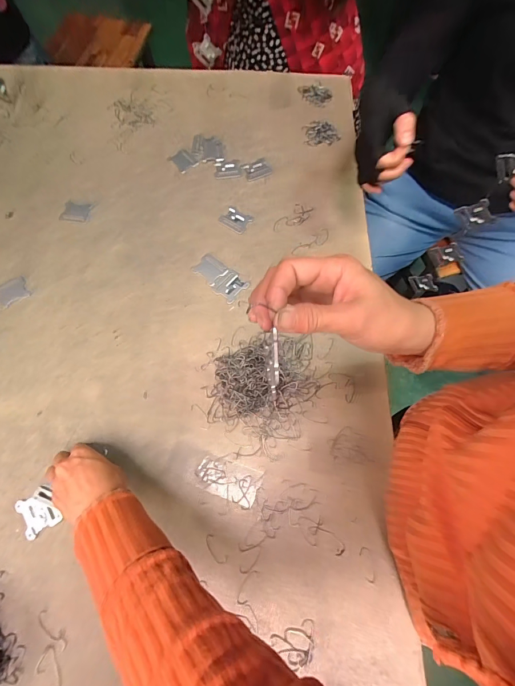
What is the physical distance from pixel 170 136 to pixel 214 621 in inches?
29.76

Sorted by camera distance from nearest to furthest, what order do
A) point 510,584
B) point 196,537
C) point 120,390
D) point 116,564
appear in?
point 510,584, point 116,564, point 196,537, point 120,390

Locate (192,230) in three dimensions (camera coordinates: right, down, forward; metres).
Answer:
(-0.114, -0.198, 0.572)

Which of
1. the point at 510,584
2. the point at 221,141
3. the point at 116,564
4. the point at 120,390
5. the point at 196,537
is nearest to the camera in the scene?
the point at 510,584

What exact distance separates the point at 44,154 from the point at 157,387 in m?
0.535

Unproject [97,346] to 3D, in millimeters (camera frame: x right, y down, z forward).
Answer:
(-243, 6, 496)

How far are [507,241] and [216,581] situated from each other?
810mm

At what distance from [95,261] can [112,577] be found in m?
0.463

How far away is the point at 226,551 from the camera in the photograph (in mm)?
405

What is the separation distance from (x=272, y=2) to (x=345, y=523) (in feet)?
3.268

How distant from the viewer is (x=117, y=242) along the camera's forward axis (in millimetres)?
562

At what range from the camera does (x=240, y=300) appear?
0.524 meters

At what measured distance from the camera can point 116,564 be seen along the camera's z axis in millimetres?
259

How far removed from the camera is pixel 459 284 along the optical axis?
102.6 centimetres

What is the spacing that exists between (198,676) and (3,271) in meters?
0.604

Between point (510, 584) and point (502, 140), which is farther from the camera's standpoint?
point (502, 140)

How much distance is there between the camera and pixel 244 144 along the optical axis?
64.9 centimetres

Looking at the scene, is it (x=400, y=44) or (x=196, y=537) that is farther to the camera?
(x=400, y=44)

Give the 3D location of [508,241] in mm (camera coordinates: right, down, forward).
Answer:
(522, -211, 679)

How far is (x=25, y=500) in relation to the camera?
1.383 feet

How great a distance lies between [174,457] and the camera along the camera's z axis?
441 mm

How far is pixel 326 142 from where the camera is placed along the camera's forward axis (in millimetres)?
661

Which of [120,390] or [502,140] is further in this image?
[502,140]
